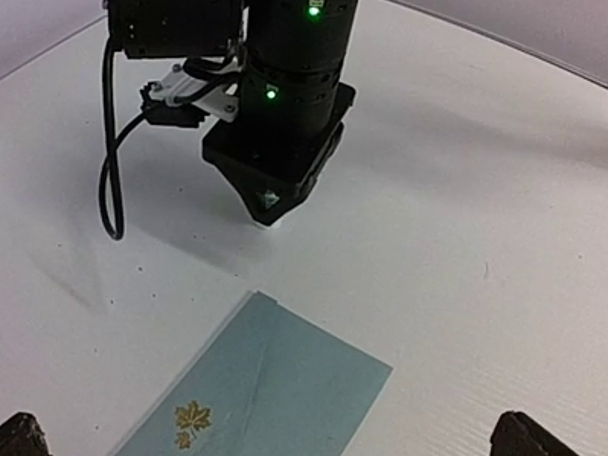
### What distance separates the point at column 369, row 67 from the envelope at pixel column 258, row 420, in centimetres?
approx. 41.2 cm

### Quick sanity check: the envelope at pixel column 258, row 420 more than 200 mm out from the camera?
yep

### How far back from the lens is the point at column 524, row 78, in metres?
approx. 0.588 m

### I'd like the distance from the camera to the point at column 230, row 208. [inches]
approx. 16.6 in

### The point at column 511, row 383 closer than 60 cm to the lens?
yep

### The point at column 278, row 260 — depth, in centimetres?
approx. 39.1 cm

